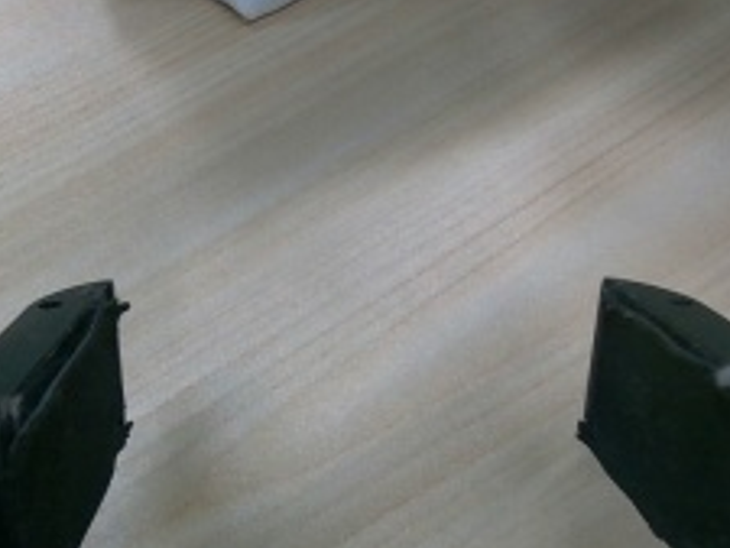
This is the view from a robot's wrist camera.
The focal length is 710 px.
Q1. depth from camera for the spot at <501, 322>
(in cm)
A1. The depth is 12.9 cm.

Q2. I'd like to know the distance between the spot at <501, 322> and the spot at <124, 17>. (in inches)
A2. Looks like 4.2 in.

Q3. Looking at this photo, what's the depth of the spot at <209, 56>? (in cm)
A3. 15.1 cm.

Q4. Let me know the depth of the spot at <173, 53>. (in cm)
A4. 15.1 cm or so.

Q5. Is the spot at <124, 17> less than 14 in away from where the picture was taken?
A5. yes

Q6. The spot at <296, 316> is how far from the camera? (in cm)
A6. It's roughly 12.8 cm from the lens.

